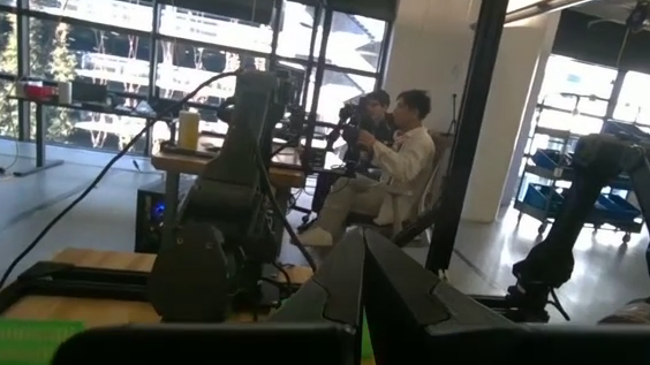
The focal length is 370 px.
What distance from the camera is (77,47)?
4038 mm

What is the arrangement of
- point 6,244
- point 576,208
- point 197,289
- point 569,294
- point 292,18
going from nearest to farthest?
point 197,289
point 576,208
point 6,244
point 569,294
point 292,18

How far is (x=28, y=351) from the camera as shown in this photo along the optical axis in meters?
0.483

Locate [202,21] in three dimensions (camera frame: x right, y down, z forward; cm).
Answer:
(-132.7, -174.7, 405.4)

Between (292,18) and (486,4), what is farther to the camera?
(292,18)

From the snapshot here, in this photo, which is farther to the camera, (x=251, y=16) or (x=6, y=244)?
(x=251, y=16)

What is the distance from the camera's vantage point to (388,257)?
90 mm

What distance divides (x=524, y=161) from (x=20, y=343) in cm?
486.1

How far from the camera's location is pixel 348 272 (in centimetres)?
8.1

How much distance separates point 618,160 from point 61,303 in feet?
3.298

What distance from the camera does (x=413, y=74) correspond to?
409.6 centimetres

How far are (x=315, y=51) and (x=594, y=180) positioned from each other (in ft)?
11.866

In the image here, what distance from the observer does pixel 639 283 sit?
11.173ft

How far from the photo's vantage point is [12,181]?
11.598 feet

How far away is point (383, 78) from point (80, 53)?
10.849ft

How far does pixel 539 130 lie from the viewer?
4422 mm

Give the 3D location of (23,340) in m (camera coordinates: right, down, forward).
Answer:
(-0.389, 0.204, 0.485)

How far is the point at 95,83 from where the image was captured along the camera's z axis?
4077 mm

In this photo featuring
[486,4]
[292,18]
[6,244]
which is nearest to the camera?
[486,4]

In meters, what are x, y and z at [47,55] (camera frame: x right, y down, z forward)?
(-2.975, -1.362, 4.035)

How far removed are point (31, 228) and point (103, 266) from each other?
258.7 cm

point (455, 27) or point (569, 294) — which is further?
point (455, 27)

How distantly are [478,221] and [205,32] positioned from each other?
3764mm
